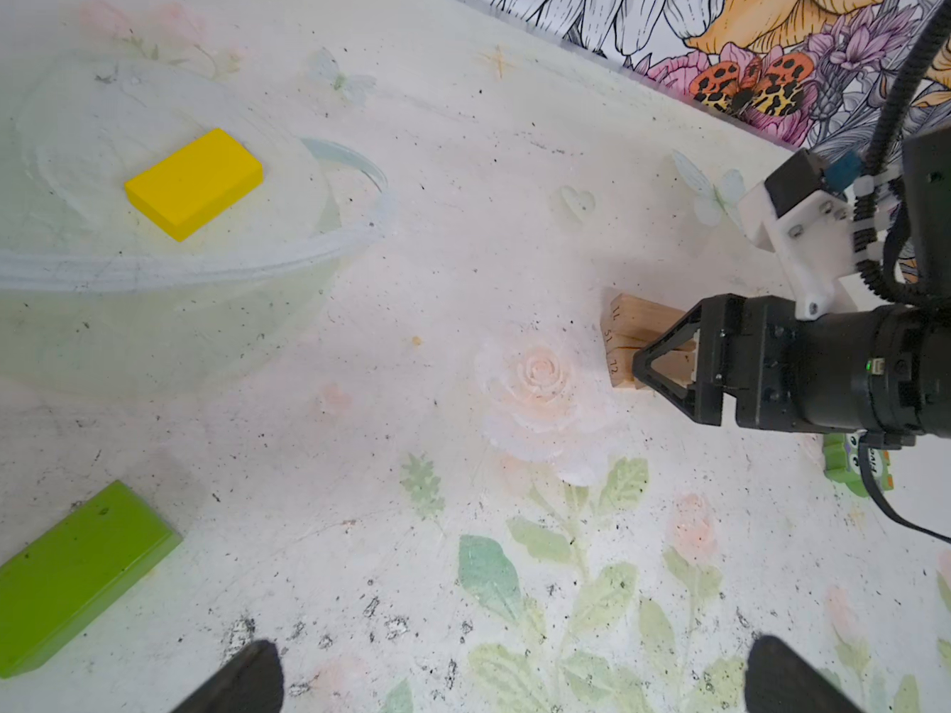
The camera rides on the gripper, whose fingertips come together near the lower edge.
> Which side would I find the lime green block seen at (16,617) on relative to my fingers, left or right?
left
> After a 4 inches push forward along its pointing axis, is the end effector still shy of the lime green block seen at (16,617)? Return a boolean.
false
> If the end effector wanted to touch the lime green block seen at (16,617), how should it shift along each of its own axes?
left by 6.8 inches, down by 2.0 inches, forward by 2.2 inches
